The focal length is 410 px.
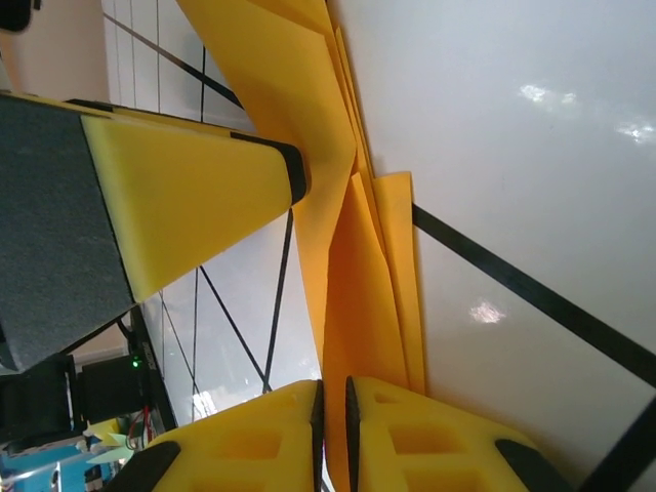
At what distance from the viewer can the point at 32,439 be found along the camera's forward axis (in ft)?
1.172

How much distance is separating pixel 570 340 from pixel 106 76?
0.619 meters

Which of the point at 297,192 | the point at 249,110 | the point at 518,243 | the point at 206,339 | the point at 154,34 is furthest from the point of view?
the point at 154,34

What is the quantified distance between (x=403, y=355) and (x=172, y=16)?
227 mm

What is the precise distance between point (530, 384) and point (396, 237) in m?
0.038

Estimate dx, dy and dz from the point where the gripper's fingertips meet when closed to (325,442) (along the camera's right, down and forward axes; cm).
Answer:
(-0.3, 1.1, 0.2)

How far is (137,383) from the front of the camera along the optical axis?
0.426 m

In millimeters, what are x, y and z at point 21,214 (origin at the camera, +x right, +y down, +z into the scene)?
(-58, -7, 76)

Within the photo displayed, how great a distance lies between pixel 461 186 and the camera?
0.240 feet

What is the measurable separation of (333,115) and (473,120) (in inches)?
1.53

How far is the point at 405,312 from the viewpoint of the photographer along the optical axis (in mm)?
88

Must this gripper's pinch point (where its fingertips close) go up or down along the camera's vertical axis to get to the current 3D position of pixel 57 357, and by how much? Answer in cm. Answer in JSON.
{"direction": "down", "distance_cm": 7.2}

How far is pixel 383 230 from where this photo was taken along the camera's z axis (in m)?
0.090

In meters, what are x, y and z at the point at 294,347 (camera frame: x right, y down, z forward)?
(-0.011, 0.034, 0.140)

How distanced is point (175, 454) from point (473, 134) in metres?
0.070

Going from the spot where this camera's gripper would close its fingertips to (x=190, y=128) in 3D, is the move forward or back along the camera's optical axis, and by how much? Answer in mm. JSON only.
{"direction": "forward", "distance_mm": 27}

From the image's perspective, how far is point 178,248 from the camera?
8.0cm

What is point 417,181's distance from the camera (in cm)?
8.2

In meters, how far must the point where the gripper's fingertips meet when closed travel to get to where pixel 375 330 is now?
0.018

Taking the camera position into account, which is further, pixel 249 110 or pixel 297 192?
pixel 249 110

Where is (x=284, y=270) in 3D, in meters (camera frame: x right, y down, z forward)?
(-0.015, 0.007, 0.140)

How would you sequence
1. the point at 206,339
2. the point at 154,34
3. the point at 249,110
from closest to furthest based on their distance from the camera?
the point at 249,110 → the point at 206,339 → the point at 154,34

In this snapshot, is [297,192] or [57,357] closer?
[297,192]

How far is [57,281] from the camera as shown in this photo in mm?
79

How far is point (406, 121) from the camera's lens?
0.272 ft

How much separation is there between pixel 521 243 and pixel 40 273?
0.291ft

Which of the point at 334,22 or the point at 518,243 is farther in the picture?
the point at 334,22
